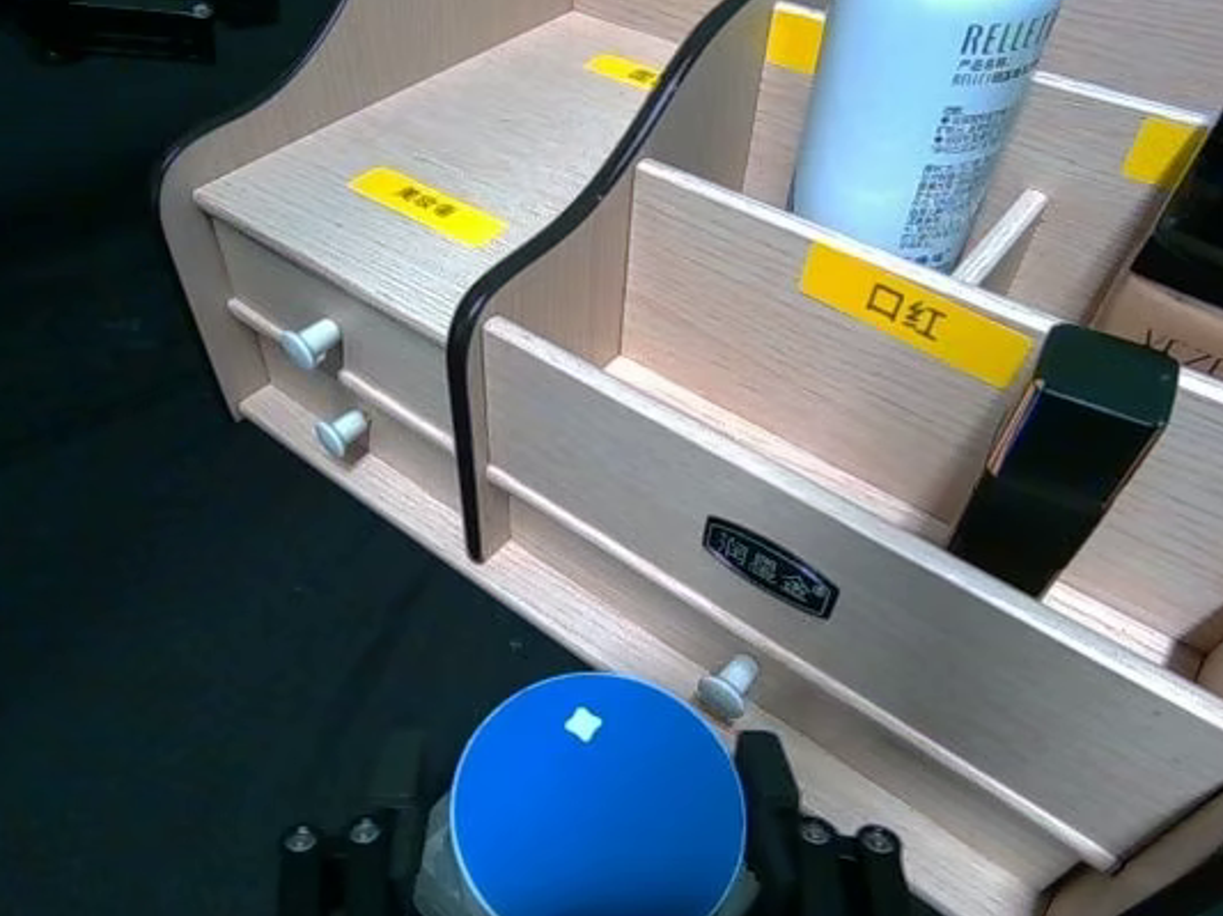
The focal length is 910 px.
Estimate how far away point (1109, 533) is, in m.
0.19
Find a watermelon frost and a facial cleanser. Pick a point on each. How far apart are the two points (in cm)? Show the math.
Watermelon frost: pixel (597, 825), depth ≈ 16.0 cm
Facial cleanser: pixel (937, 76), depth ≈ 17.6 cm
Difference across the image ≈ 15.6 cm
Depth difference = 17.6 - 16.0 = 1.6 cm
Distance = √(difference across the image² + depth difference²) = √(15.6² + 1.6²) = 15.7 cm
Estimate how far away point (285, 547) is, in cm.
27.2
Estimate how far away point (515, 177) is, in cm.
25.7
